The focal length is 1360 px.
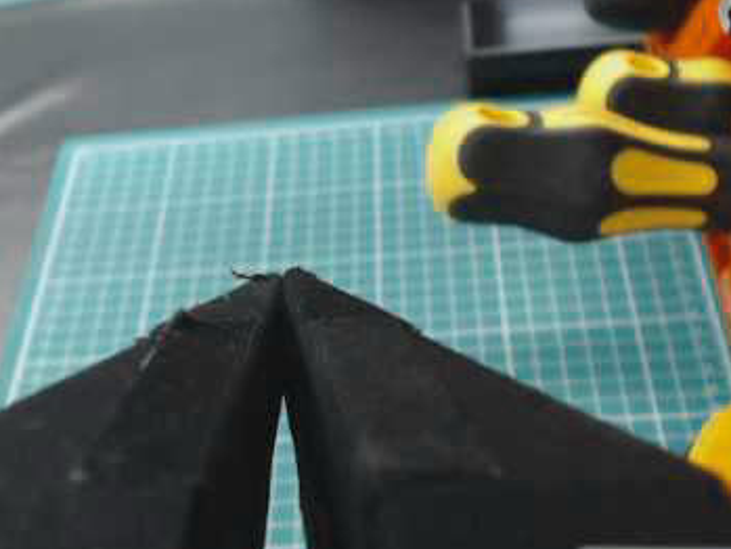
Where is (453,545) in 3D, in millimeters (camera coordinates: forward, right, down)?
(72, 5, 14)

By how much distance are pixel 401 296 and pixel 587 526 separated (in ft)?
1.525

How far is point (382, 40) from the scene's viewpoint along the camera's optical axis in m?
0.676

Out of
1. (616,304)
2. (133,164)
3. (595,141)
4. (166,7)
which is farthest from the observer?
(166,7)

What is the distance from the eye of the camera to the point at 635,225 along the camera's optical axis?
0.313 meters

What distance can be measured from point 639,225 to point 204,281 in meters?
0.274

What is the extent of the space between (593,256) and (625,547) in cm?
48.1

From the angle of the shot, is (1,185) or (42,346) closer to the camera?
(42,346)

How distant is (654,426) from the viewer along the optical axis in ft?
1.574

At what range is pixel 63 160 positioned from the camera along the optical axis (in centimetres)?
62.7

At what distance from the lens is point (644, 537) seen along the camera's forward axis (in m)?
0.072

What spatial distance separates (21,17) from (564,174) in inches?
19.27

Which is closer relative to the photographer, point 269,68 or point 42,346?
point 42,346

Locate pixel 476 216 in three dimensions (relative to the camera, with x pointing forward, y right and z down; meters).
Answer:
(0.315, 0.025, -0.013)

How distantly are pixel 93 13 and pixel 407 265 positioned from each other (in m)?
0.270

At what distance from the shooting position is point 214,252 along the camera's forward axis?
0.567 m

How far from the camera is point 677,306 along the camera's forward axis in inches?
20.54

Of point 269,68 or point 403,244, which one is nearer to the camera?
point 403,244

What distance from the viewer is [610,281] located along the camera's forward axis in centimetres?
53.4

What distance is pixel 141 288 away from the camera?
55.6cm

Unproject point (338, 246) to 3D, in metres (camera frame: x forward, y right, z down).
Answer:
(0.563, -0.011, -0.012)

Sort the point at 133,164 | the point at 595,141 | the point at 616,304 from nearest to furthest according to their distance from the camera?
the point at 595,141
the point at 616,304
the point at 133,164

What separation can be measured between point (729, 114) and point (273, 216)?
0.931 ft
